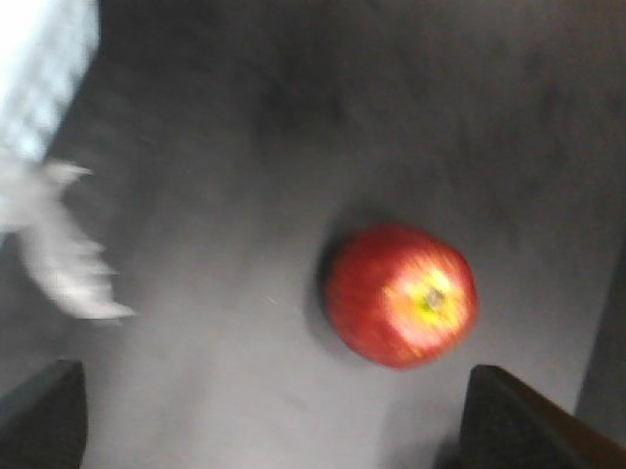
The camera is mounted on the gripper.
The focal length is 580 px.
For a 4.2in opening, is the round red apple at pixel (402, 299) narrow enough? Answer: yes
